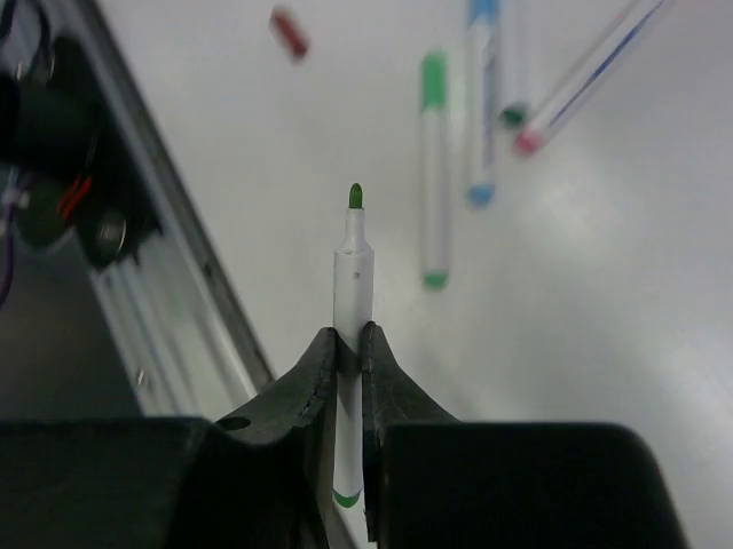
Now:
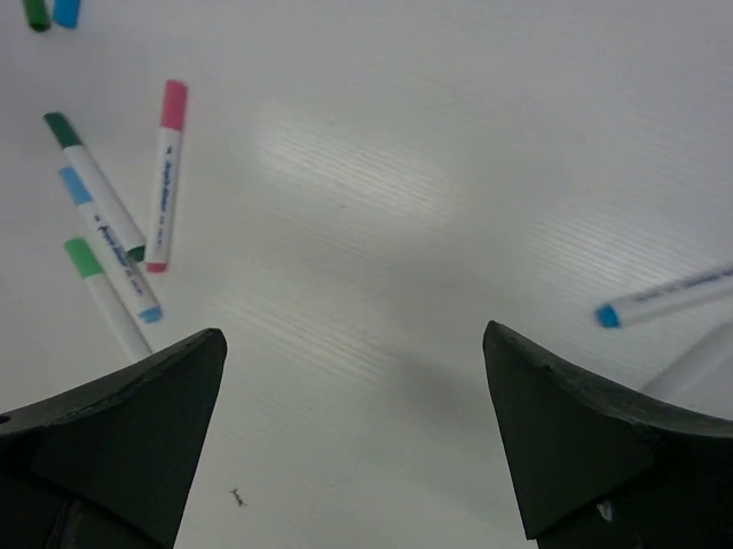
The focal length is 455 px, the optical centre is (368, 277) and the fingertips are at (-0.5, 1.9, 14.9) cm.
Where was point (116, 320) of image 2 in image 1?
[434, 179]
